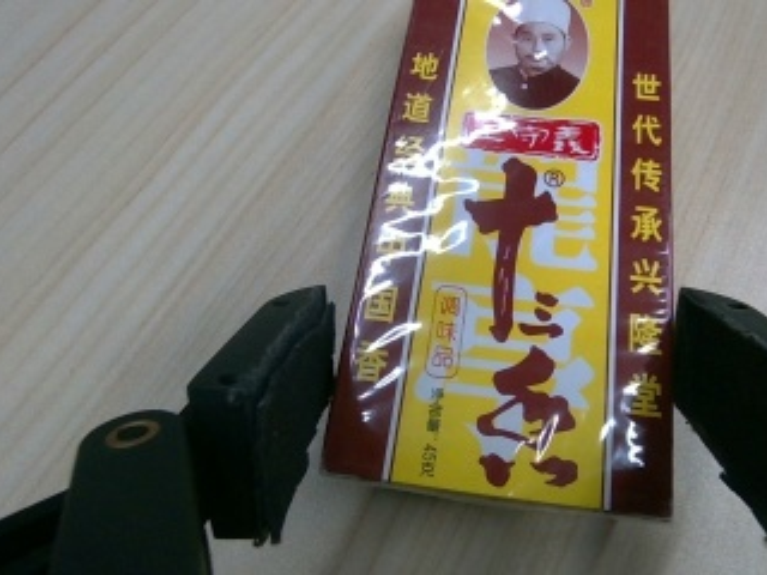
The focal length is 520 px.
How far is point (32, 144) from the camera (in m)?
0.138
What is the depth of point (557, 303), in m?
0.095
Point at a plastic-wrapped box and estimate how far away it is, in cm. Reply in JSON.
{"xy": [502, 401], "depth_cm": 9.0}
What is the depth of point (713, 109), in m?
0.136
